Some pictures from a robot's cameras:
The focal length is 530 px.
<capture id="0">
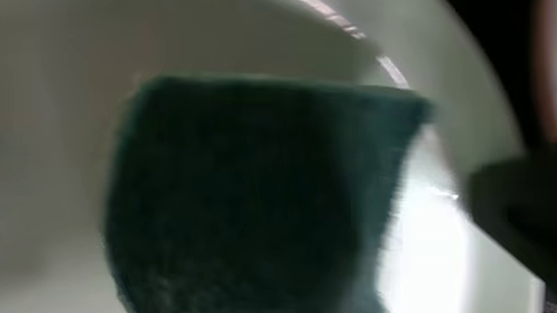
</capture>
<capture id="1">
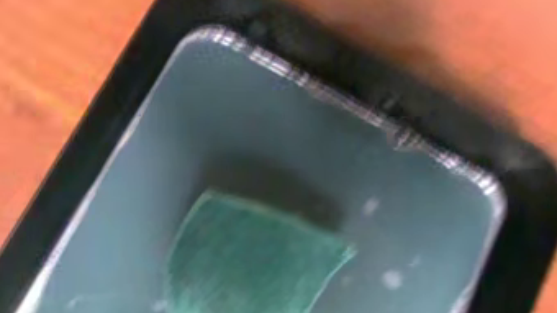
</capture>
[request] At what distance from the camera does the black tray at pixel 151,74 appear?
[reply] 23.5 cm
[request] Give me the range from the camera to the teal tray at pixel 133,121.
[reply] 23.2 cm
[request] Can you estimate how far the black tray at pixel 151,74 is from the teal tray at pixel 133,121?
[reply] 2.2 cm
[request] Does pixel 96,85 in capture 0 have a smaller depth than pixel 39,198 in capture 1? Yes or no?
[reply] yes
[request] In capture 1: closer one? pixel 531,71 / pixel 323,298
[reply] pixel 323,298
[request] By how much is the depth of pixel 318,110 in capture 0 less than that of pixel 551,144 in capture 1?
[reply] 15.2 cm
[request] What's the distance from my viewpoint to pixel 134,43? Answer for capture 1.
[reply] 22.0 cm
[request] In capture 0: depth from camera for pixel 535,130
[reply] 15.8 cm
